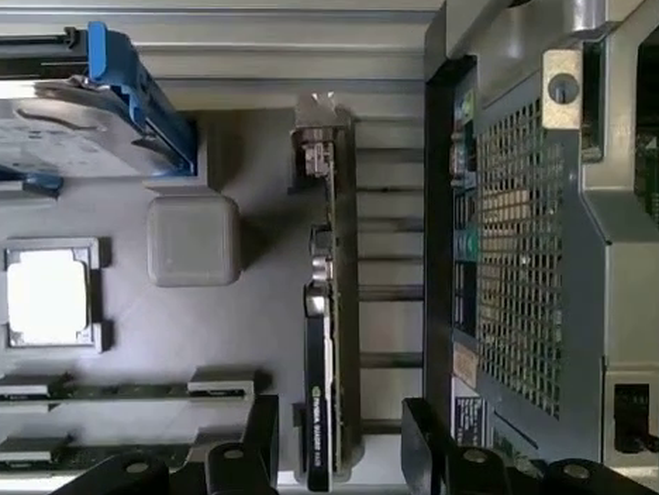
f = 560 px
| sensor-to-gpu seen at column 328, row 299 distance (cm) | 24 |
| far object the spot at column 509, row 86 vs the spot at column 269, row 326 | spot at column 269, row 326 |
| depth to the spot at column 90, row 106 (cm) | 18 |
| the spot at column 510, row 86 range from camera (cm) | 23 |
